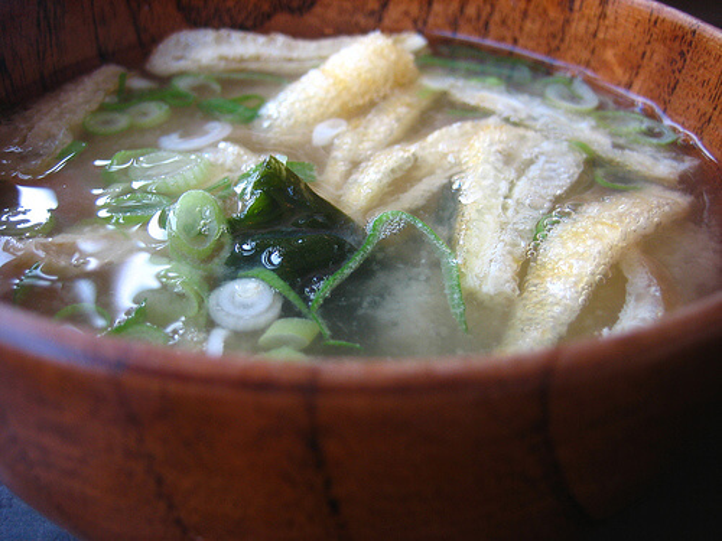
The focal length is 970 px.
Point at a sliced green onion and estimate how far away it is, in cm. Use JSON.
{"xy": [381, 232], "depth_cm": 13.1}
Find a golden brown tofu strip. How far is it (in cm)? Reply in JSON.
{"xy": [566, 127], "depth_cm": 16.0}
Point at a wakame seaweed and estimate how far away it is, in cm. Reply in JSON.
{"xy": [288, 228], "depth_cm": 12.9}
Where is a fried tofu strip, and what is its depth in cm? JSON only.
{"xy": [253, 52], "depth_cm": 17.9}
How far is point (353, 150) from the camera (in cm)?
15.2
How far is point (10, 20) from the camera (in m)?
0.151
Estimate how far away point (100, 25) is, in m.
0.168
